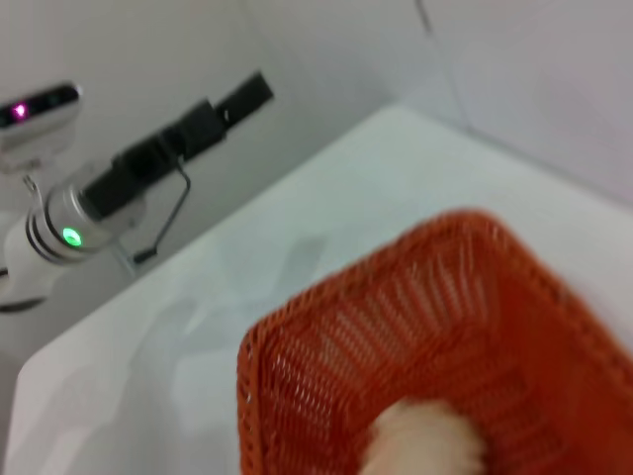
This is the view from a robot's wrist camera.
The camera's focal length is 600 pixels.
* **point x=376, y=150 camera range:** 702mm
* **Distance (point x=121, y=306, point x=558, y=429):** 548mm
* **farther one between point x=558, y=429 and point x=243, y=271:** Point x=243, y=271
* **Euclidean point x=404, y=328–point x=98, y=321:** 453mm
